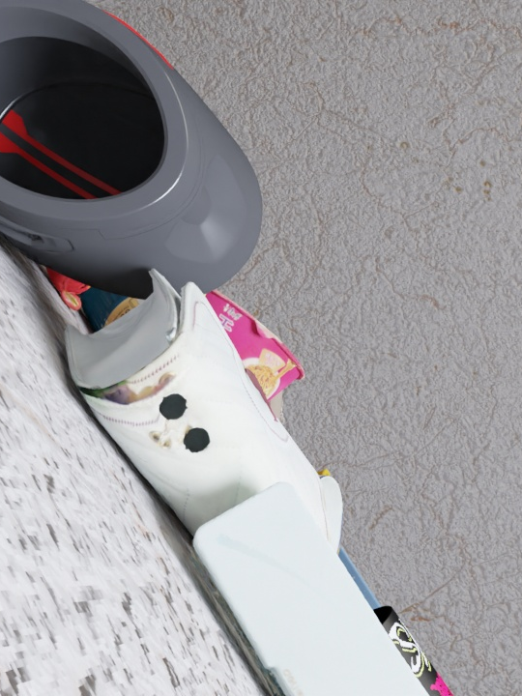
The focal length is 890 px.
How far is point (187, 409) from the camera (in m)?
0.533
